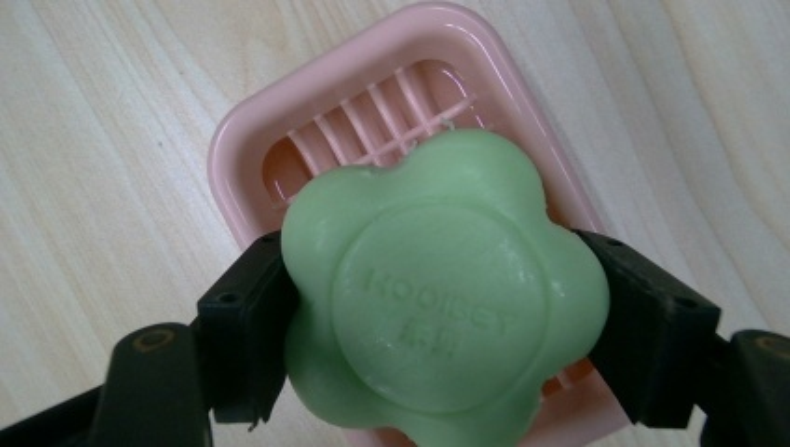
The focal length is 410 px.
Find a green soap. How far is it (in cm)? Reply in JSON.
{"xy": [453, 291], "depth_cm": 6.2}
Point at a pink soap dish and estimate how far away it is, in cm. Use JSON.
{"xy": [420, 79], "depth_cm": 11.2}
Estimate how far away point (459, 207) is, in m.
0.062
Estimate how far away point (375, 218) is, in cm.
6.4
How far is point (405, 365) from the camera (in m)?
0.063
